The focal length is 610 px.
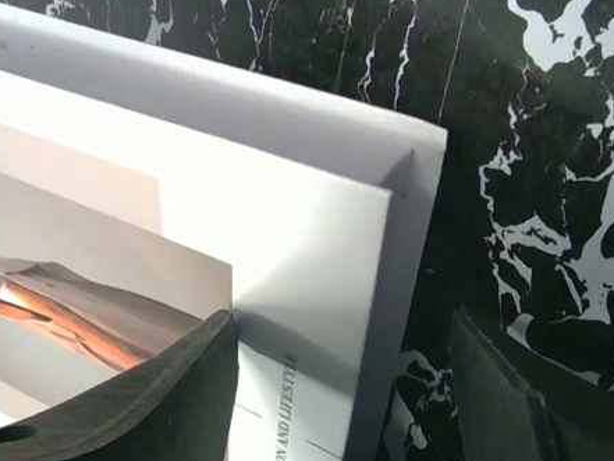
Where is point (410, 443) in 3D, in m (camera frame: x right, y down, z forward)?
(0.034, 0.071, 0.198)

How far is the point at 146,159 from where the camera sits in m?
0.142

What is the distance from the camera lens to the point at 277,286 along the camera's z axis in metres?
0.139

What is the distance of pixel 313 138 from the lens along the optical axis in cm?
13.4

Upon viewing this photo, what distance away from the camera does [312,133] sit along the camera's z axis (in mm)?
136

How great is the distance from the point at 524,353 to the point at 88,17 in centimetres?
30.5

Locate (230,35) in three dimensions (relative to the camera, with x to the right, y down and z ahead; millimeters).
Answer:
(-28, -72, 226)

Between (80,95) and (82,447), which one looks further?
(80,95)

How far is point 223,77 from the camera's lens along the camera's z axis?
0.527ft

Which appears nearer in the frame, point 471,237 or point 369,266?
point 369,266

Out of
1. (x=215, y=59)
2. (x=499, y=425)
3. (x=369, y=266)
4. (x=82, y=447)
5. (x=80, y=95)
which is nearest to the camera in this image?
(x=82, y=447)

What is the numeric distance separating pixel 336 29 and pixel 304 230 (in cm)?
8.0

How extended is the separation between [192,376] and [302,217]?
0.040m

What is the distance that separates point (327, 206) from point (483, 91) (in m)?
0.053

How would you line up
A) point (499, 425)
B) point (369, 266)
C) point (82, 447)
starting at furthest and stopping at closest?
point (369, 266)
point (499, 425)
point (82, 447)

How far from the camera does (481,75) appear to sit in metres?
0.143

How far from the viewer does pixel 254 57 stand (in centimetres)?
21.7

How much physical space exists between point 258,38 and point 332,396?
128mm

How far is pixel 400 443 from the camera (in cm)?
20.2

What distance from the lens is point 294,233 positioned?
129mm

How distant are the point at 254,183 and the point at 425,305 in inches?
2.89

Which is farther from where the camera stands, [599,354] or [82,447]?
[599,354]

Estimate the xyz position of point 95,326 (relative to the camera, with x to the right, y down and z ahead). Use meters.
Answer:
(-0.062, 0.028, 0.182)
